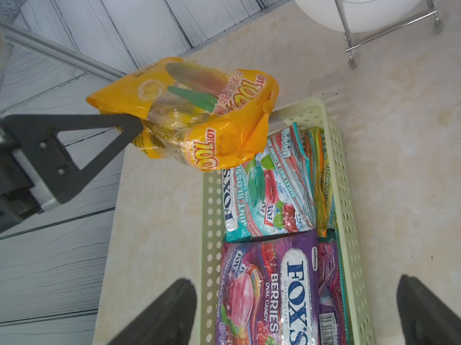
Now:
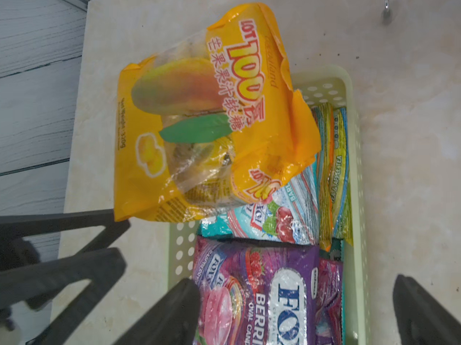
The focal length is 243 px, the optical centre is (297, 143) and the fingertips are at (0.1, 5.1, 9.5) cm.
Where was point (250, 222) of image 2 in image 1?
[264, 220]
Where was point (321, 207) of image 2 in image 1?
[317, 202]
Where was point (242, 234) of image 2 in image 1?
[258, 233]
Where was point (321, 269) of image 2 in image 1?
[321, 250]
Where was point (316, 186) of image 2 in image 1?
[311, 185]
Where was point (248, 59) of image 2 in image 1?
[251, 89]
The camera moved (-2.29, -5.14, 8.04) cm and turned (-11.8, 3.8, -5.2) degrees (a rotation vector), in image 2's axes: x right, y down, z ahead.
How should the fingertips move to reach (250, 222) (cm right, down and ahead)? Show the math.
Match in image 1: (264, 220)
Lens distortion: small
With the camera's turn undone = (264, 220) rotated by (11.8, -3.8, 5.2) degrees = (245, 164)
Shift in y = 164 - 222 = -58 px
Pixels from centre = 164 - 143 = 21 px
Depth = (focal length · move down - pixels from centre · move ahead) / shift = (243 · (-5.14) - 21 · 8.04) / (-58) = (-1249.02 - 168.84) / (-58) = -1417.86 / (-58) = 24.4 cm
Right of the camera ≈ -4.7 cm
Down from the camera ≈ 7.3 cm
From the fingertips = (right, down, depth) - fingertips = (-4.7, 7.3, 24.4) - (0.1, 5.1, 9.5) = (-4.8, 2.2, 14.9) cm
Is that point where the fingertips would close? no
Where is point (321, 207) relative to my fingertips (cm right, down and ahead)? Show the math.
Match in image 1: (317, 202)
Lens distortion: small
With the camera's turn undone = (317, 202) rotated by (11.8, -3.8, 5.2) degrees = (297, 152)
Shift in y = 152 - 207 = -55 px
Pixels from centre = 152 - 143 = 9 px
Depth = (focal length · move down - pixels from centre · move ahead) / shift = (243 · (-5.14) - 9 · 8.04) / (-55) = (-1249.02 - 72.36) / (-55) = -1321.38 / (-55) = 24.0 cm
Right of the camera ≈ 2.4 cm
Down from the camera ≈ 5.8 cm
From the fingertips = (right, down, depth) - fingertips = (2.4, 5.8, 24.0) - (0.1, 5.1, 9.5) = (2.3, 0.7, 14.5) cm
Is that point where the fingertips would close? no
